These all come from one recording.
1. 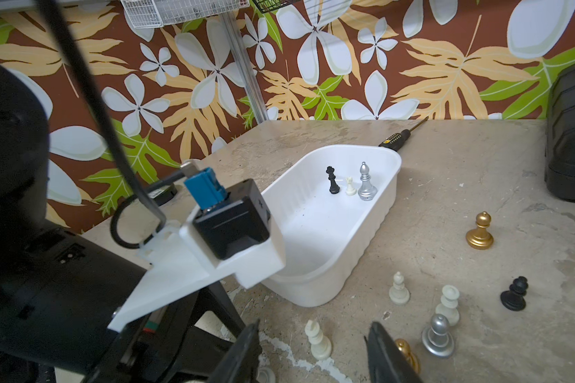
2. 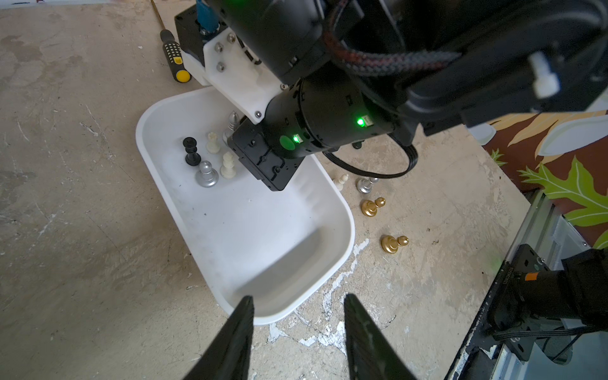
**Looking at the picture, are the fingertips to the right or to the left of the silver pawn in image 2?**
Right

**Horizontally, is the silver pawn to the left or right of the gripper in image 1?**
Right

